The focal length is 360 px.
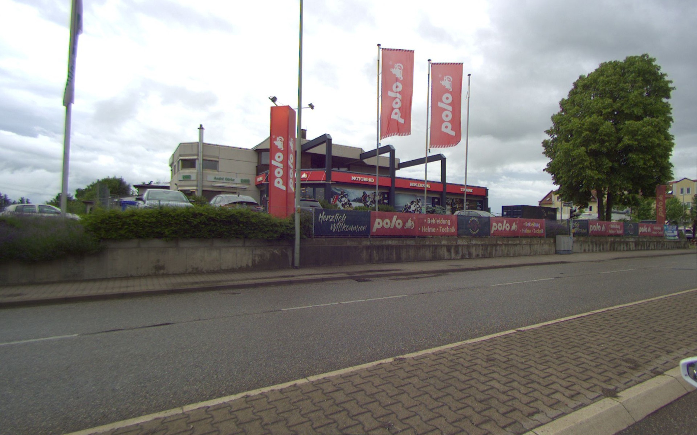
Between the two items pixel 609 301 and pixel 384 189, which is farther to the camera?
pixel 384 189

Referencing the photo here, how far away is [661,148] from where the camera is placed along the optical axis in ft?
103

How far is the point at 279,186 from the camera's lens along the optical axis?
1324cm

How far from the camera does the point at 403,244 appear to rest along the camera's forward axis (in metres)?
15.2

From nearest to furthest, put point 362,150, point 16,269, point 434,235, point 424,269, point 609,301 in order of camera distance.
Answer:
point 609,301 < point 16,269 < point 424,269 < point 434,235 < point 362,150

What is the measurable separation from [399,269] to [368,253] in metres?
2.13

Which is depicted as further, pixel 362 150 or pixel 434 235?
pixel 362 150

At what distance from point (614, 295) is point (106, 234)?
40.6ft

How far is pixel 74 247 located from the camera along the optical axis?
30.1ft

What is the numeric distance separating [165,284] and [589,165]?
121ft

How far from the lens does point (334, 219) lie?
13.7 meters

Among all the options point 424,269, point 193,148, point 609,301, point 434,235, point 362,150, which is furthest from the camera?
point 362,150

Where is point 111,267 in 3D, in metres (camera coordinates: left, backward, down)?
(6.53, -9.76, 1.25)

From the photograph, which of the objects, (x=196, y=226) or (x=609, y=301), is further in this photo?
(x=196, y=226)

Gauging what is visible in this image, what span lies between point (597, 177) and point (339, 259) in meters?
32.2

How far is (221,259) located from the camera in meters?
11.3

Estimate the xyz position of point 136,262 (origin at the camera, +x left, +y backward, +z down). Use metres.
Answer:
(6.03, -10.05, 1.15)

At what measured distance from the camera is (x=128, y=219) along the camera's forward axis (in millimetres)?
9940

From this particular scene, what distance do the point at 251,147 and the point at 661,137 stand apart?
3969 centimetres

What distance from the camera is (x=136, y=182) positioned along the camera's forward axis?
6724 centimetres

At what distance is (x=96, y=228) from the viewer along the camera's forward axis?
9.58 m

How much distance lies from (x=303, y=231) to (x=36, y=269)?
7445mm

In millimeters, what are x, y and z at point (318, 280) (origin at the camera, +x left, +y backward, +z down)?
(948, -10285, 1673)
